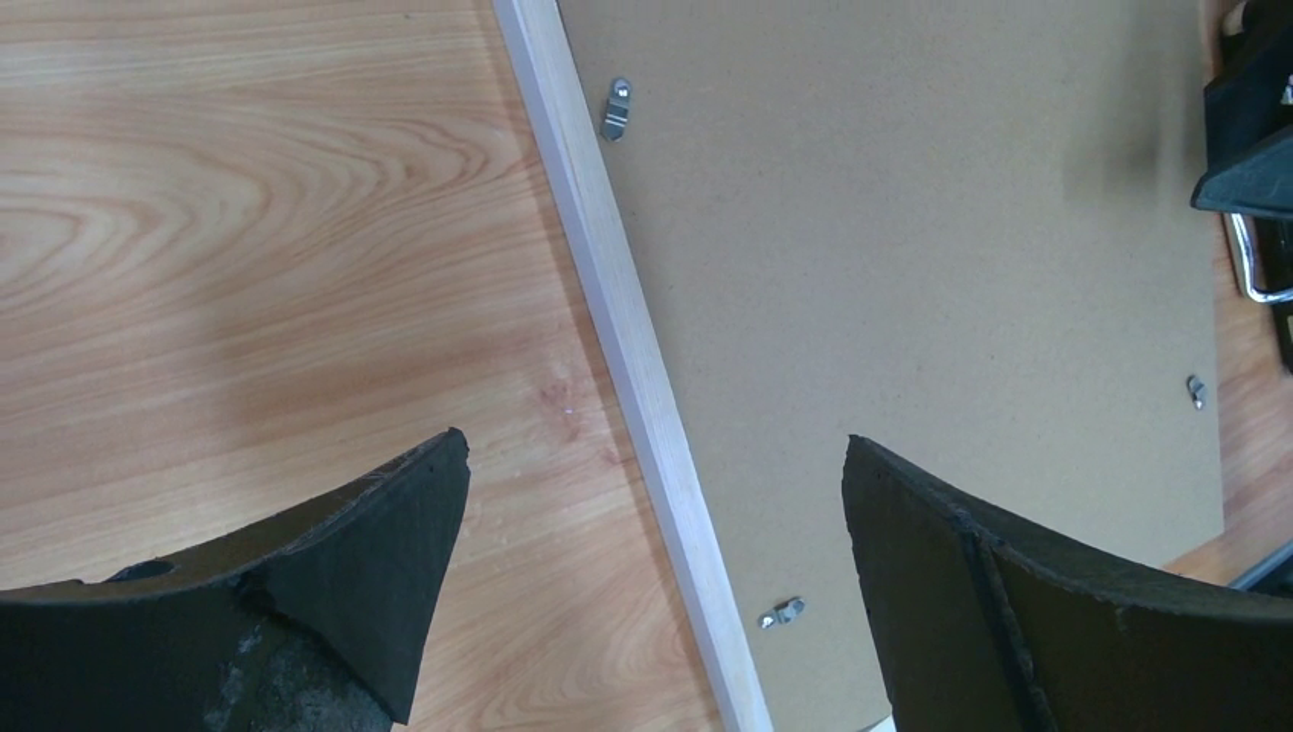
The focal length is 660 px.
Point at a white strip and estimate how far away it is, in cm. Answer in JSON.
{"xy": [648, 385], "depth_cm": 25.8}
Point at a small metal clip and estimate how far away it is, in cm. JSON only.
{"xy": [621, 90], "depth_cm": 25.0}
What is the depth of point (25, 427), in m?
0.19
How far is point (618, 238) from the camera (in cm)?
25.0
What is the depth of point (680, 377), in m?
0.28
